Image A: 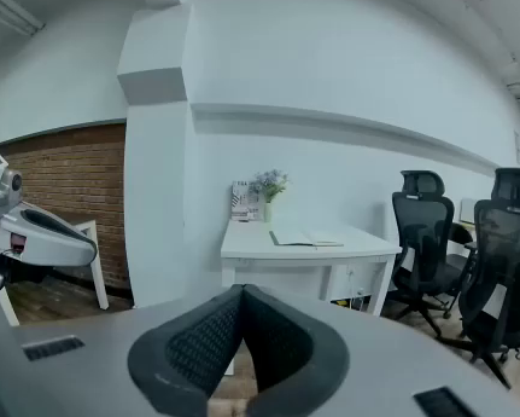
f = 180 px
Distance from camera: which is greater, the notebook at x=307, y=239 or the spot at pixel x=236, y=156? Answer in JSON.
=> {"value": "spot at pixel x=236, y=156"}
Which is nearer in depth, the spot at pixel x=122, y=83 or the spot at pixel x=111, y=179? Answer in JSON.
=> {"value": "spot at pixel x=122, y=83"}
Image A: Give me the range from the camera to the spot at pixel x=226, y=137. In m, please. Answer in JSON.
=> {"value_m": 1.160}
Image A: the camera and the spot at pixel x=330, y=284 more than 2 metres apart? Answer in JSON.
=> {"value": false}
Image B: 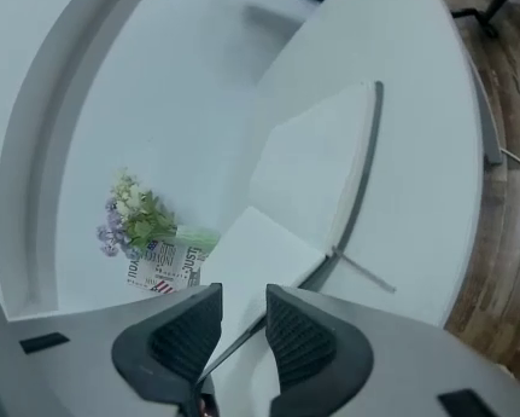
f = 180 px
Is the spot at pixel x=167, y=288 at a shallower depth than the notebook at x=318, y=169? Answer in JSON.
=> {"value": false}
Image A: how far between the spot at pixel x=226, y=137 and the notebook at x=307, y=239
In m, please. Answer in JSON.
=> {"value_m": 0.835}
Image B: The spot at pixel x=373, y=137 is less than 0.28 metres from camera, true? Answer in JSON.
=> {"value": true}
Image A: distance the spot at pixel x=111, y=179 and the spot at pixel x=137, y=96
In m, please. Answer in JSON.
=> {"value_m": 0.659}
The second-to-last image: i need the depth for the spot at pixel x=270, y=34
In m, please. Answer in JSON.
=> {"value_m": 0.949}
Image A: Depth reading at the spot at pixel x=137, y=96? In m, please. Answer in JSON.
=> {"value_m": 0.858}
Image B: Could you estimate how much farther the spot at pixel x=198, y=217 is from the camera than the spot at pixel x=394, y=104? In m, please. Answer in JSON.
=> {"value_m": 0.479}
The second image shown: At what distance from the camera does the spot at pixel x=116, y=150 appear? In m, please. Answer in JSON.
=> {"value_m": 0.470}
